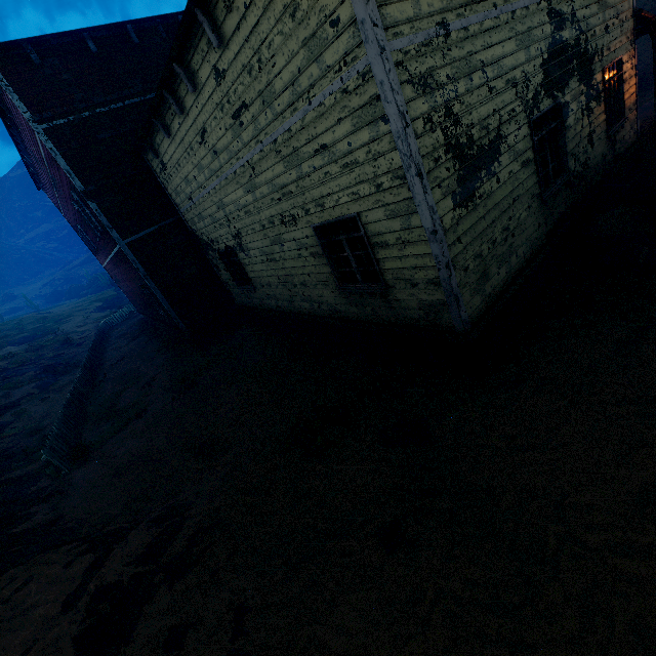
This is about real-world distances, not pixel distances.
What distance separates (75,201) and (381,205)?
14.9m

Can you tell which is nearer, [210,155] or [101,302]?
[210,155]

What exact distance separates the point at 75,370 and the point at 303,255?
887 inches

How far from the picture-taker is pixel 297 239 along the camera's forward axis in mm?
7285

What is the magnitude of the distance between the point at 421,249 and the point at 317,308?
4.03 m

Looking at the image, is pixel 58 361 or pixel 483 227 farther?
pixel 58 361

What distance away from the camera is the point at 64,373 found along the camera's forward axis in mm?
22078

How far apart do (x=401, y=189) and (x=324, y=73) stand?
1823mm

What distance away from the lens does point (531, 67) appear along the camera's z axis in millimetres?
5770

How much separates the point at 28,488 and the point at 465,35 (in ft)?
46.3

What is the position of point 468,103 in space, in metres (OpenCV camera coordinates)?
(2.07, -3.31, 4.83)

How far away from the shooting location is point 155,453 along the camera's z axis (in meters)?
8.51

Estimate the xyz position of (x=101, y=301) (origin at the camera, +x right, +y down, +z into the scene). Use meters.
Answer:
(-32.32, -3.74, 46.91)

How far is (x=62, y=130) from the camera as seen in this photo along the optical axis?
10805mm

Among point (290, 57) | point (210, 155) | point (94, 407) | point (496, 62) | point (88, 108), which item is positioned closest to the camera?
point (290, 57)

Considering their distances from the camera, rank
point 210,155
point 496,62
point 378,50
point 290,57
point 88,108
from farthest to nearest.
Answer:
1. point 88,108
2. point 210,155
3. point 496,62
4. point 290,57
5. point 378,50

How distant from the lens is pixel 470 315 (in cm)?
539

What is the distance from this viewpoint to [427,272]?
5.17 metres

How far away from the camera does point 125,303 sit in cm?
4638

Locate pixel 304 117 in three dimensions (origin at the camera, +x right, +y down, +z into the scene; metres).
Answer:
(-0.36, -3.27, 5.09)

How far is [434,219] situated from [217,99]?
500 cm

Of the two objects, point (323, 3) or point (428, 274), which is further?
point (428, 274)

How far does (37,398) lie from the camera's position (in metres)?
18.4
